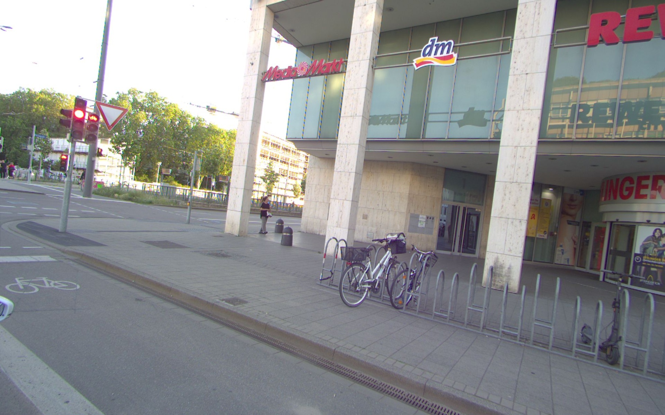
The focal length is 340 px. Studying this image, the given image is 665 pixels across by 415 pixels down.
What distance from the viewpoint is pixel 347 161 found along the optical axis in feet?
37.6

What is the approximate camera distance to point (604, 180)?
14.4m

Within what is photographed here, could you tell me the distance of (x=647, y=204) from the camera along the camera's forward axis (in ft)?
39.4

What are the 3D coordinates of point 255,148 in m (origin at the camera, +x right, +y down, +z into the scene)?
(-3.29, -2.76, 14.26)

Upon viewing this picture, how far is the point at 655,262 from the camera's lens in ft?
39.4

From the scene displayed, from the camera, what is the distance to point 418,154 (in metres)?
14.5

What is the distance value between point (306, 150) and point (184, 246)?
343 inches

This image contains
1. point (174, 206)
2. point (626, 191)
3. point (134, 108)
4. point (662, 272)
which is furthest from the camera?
point (134, 108)

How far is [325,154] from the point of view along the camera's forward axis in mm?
17720

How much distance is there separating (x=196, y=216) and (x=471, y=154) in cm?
1752

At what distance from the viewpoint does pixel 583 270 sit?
58.7 feet

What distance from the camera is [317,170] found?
1924 centimetres

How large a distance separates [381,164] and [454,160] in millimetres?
3882

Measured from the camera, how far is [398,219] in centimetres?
1695

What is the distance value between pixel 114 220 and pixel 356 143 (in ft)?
35.4

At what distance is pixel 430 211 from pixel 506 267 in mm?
8276

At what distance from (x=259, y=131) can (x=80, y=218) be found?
7.81 metres

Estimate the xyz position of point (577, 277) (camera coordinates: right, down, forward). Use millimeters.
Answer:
(10201, 2441, 14308)

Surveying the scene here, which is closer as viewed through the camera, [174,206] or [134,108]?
[174,206]

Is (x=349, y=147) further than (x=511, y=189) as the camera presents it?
Yes

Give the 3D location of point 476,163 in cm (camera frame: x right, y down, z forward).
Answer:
(616, -222, 1481)

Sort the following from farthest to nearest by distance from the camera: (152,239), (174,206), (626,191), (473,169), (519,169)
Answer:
(174,206), (473,169), (626,191), (152,239), (519,169)
